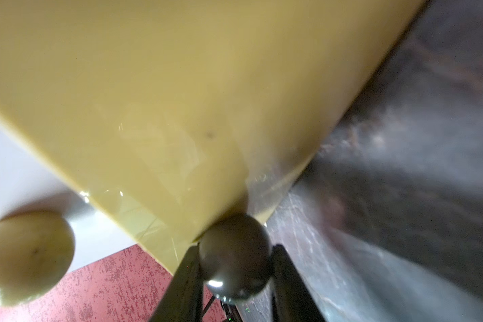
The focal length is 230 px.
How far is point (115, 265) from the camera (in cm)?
63.3
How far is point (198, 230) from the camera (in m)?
0.088
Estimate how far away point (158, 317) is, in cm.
6.1
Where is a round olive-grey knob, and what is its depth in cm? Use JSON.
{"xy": [235, 248], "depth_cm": 7.8}
